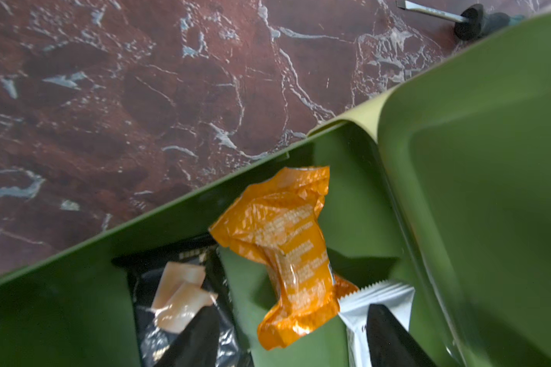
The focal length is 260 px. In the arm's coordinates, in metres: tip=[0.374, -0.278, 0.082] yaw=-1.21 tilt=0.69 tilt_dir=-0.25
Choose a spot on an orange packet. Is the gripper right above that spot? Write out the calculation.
Orange packet: at (268, 228)
Going straight down, the gripper lands at: (248, 271)
Gap right in the picture: about 0.004 m
Gap up in the picture: about 0.025 m
Picture right, in the arm's axes = (cos(yaw), sin(yaw)) = (cos(-1.21), sin(-1.21)) = (0.353, -0.936)
Picture up, in the arm's axes = (-sin(yaw), cos(yaw)) = (0.936, 0.353)
Move = gap right * picture right + gap up * picture up = 0.004 * (0.353, -0.936) + 0.025 * (0.936, 0.353) = (0.025, 0.005) m
Target = tip + move = (0.374, -0.278) + (0.025, 0.005) = (0.399, -0.273) m
Length of the move = sqrt(0.025^2 + 0.005^2) = 0.025 m
Lined up (within 0.02 m)? 0.025 >= 0.02, so no
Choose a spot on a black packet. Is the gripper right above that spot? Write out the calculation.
Black packet: at (194, 251)
Going straight down, the gripper lands at: (248, 271)
Gap right in the picture: about -0.031 m
Gap up in the picture: about 0.017 m
Picture right, in the arm's axes = (cos(yaw), sin(yaw)) = (cos(-1.21), sin(-1.21)) = (0.353, -0.936)
Picture up, in the arm's axes = (-sin(yaw), cos(yaw)) = (0.936, 0.353)
Move = gap right * picture right + gap up * picture up = -0.031 * (0.353, -0.936) + 0.017 * (0.936, 0.353) = (0.005, 0.035) m
Target = tip + move = (0.374, -0.278) + (0.005, 0.035) = (0.379, -0.243) m
Length of the move = sqrt(0.005^2 + 0.035^2) = 0.035 m
Lined up (within 0.02 m)? 0.035 >= 0.02, so no
